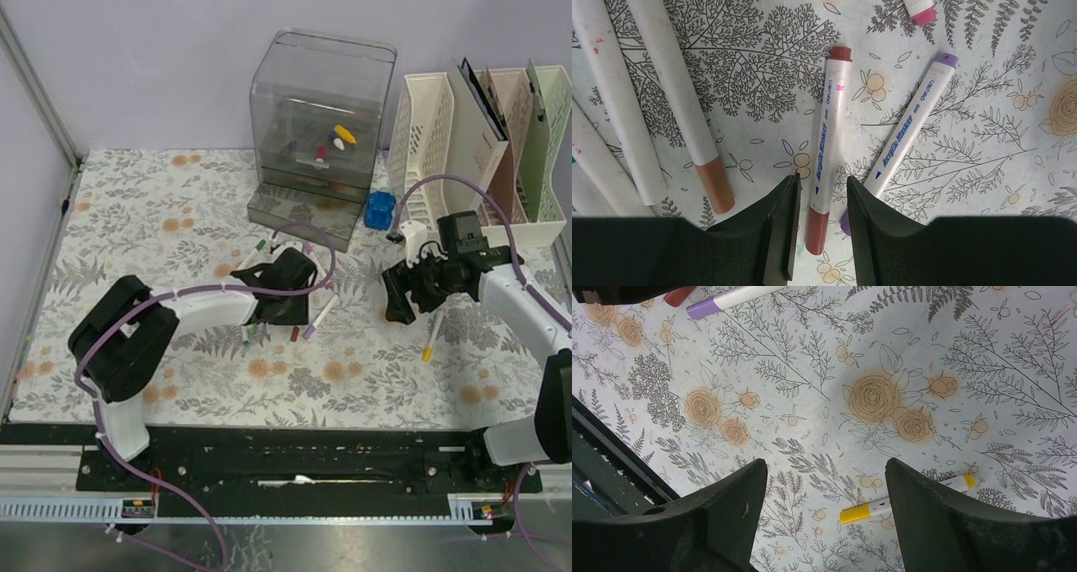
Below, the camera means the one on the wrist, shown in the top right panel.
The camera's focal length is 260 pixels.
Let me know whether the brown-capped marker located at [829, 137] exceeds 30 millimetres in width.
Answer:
No.
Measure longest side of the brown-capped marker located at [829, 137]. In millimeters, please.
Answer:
125 millimetres.
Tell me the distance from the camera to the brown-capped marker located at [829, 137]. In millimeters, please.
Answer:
140 millimetres.
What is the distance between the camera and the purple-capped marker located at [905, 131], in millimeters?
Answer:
149 millimetres.
